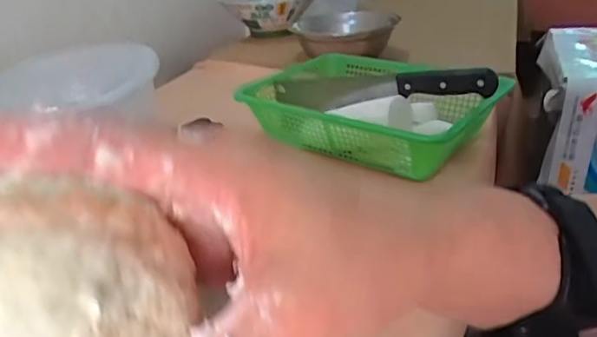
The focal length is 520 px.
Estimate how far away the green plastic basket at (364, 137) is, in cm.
67.6
